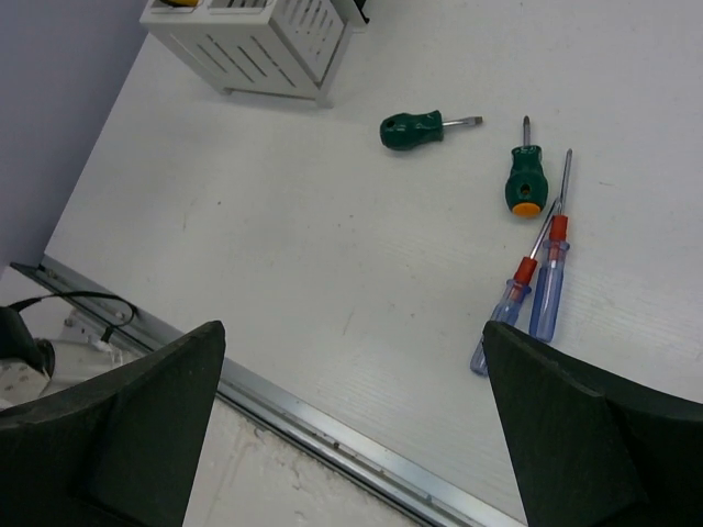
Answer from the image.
### To tow the green screwdriver located at (x=525, y=187) toward the nearer side edge of the picture, do you pull it left?
no

### If you pan a magnifier downward starting at the photo's top edge, which of the green screwdriver located at (x=525, y=187) or the flat-blade screwdriver located at (x=550, y=279) does it pass over first?
the green screwdriver

### To move the thin shaft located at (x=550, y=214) to the centre of the picture, should it be slid right or left?
left

### If objects were handed over in order from the top of the image to the bottom, which of the flat-blade screwdriver located at (x=550, y=279) or the green screwdriver located at (x=525, y=187) would be handed over first?
the green screwdriver

### Pulling the green screwdriver located at (x=525, y=187) toward the side edge of the photo it's farthest from: left or right?
left

